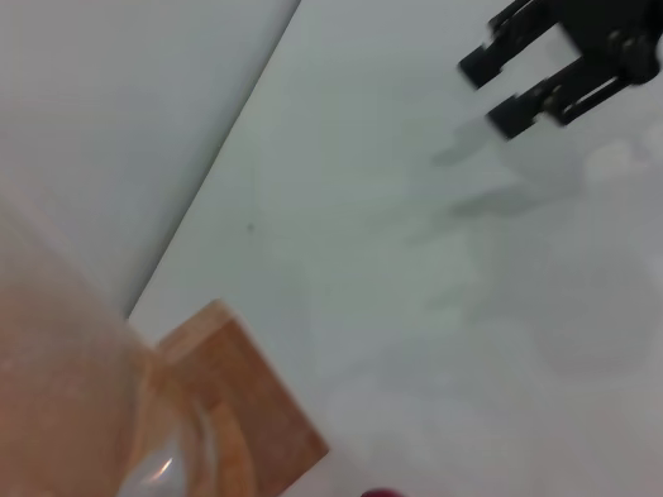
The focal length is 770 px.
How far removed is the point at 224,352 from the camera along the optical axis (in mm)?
310

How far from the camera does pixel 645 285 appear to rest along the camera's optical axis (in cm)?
41.4

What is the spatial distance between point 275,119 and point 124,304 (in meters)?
0.174

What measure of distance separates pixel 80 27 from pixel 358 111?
0.641 feet

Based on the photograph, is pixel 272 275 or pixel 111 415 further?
pixel 272 275

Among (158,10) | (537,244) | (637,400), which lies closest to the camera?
(637,400)

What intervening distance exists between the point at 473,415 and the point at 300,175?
0.689ft

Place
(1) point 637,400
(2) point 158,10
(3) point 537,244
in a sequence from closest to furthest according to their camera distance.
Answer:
(1) point 637,400 < (3) point 537,244 < (2) point 158,10

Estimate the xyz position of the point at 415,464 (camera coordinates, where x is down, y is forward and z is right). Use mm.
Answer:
(108, 391, 42)

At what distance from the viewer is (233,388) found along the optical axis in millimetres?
325

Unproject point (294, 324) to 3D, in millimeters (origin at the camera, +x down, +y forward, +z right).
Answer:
(45, 458, -22)

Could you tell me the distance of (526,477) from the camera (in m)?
0.374

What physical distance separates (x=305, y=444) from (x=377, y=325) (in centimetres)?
8.7

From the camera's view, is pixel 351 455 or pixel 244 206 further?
pixel 244 206

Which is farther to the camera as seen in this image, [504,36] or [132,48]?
[132,48]

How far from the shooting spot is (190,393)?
306mm

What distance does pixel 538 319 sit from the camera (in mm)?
419

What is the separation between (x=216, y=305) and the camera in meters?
0.308

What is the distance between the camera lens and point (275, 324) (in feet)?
1.516

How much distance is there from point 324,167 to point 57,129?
6.87 inches

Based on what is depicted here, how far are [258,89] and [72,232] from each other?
0.646 ft

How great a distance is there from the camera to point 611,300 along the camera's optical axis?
1.359 ft

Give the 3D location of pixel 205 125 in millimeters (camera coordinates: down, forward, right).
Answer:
(-92, 572, -94)
